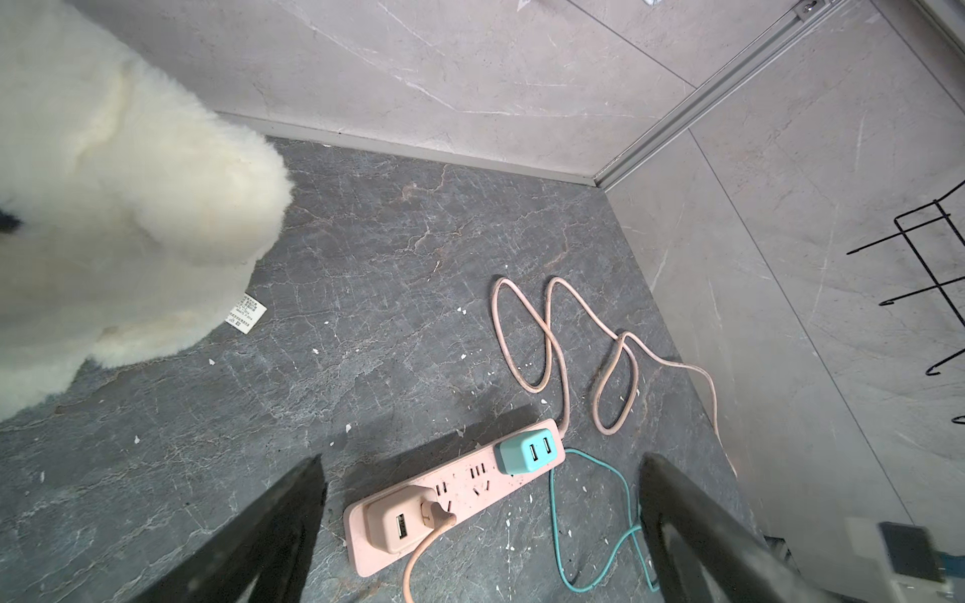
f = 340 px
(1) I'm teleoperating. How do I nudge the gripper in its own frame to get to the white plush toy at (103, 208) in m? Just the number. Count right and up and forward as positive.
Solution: [-0.131, 0.058, 0.053]
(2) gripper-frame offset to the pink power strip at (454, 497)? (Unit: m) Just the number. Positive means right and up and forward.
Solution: [-0.023, -0.191, 0.119]
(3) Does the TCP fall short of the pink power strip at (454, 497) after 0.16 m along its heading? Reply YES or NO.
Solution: NO.
